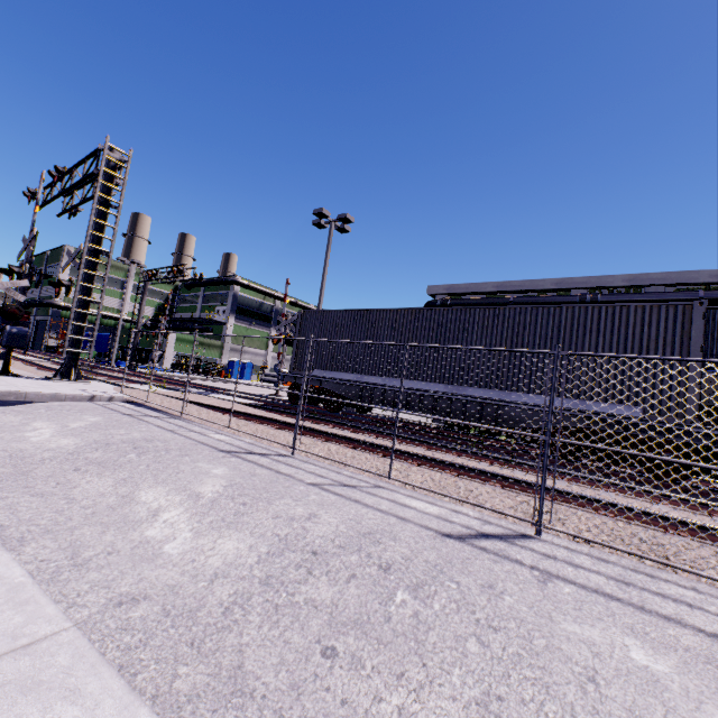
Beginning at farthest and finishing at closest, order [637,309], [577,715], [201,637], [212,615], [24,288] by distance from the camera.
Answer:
[24,288] → [637,309] → [212,615] → [201,637] → [577,715]

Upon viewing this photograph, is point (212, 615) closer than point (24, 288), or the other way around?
point (212, 615)

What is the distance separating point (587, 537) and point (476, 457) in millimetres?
4047

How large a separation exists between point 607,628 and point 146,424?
8206 mm

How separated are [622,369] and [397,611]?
27.5 feet

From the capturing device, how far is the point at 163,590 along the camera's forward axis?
109 inches

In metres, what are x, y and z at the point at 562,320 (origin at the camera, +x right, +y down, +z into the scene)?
(5.23, -0.99, 9.22)

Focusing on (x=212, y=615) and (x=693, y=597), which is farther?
(x=693, y=597)

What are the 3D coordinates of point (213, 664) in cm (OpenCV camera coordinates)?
(-87, 183, 215)

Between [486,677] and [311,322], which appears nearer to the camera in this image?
[486,677]

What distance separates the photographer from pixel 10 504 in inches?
151

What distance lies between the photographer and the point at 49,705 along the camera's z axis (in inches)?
51.0

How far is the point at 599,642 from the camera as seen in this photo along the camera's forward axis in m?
2.36

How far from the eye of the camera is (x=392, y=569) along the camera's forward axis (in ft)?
9.75

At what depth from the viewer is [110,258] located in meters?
13.4

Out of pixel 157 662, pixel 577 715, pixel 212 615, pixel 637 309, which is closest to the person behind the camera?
pixel 577 715

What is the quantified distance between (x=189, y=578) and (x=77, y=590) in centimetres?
75

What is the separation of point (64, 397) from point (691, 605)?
12821mm

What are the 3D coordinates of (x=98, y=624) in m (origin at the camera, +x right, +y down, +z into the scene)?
(-1.70, 1.73, 2.34)

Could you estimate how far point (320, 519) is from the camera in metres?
3.78

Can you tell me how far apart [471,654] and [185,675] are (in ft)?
5.60

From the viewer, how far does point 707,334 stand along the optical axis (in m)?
14.7

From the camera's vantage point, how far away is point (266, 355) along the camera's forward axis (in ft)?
191
